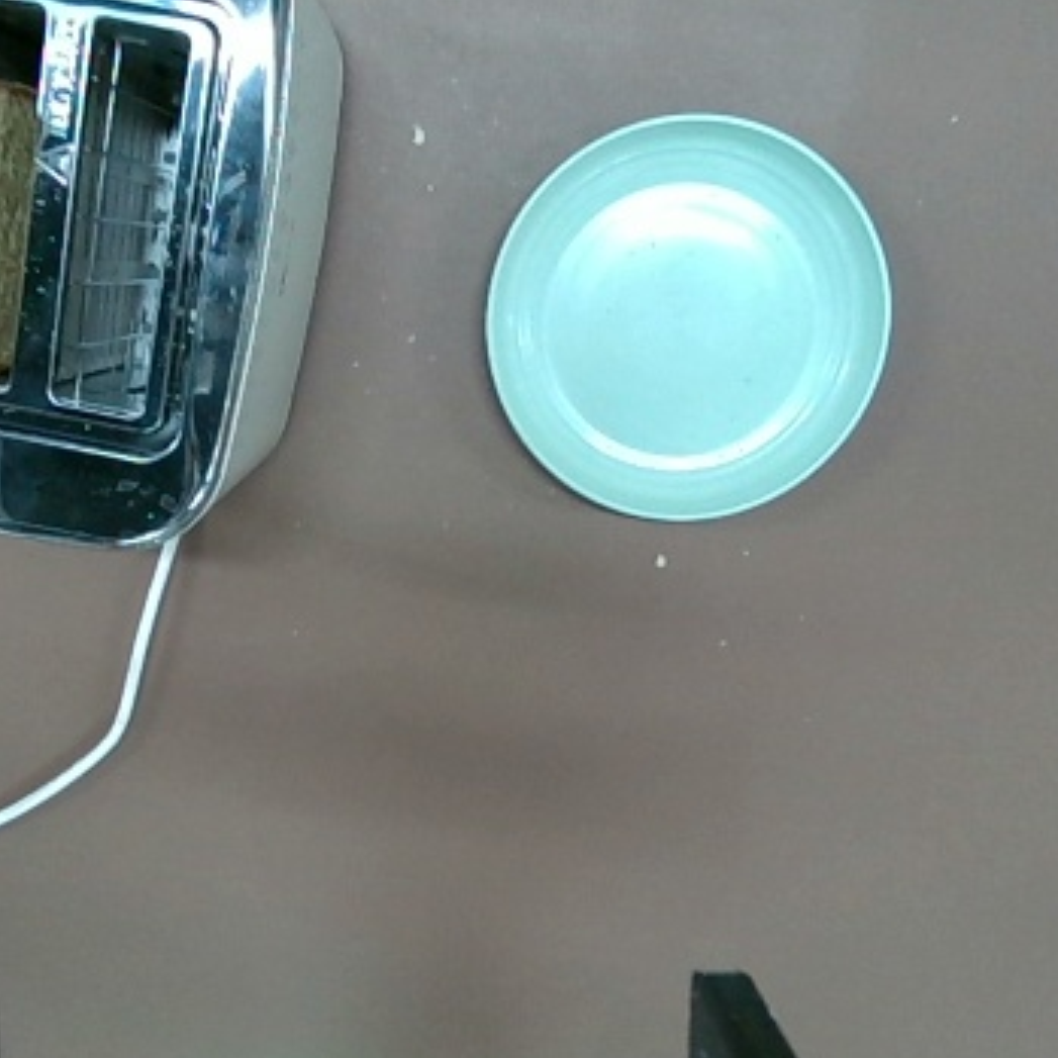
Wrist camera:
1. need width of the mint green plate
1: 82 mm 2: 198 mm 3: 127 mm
2
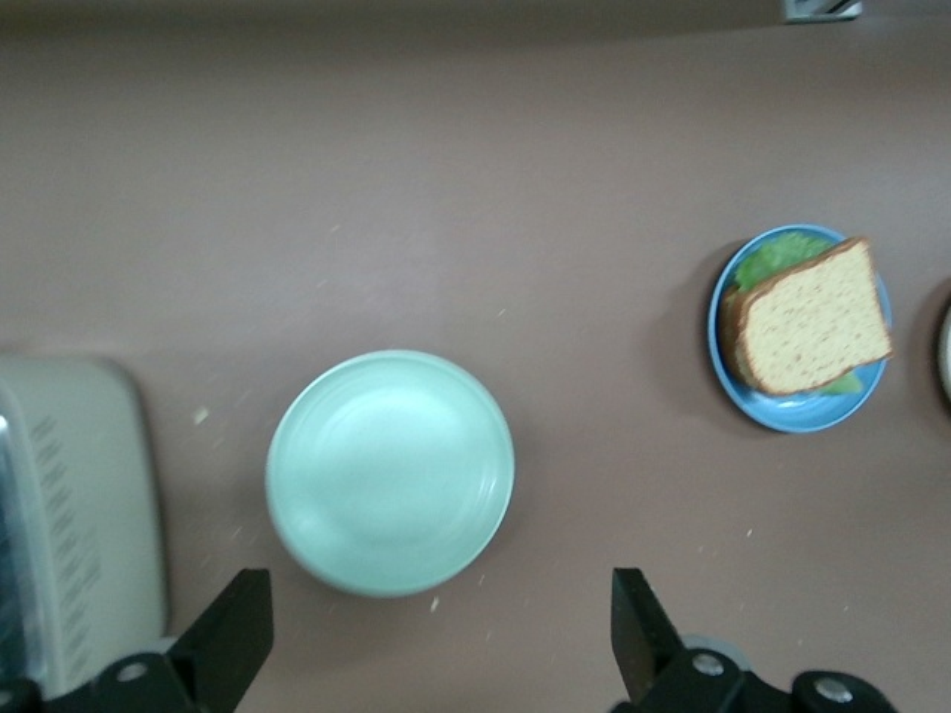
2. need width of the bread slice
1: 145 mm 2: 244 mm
1
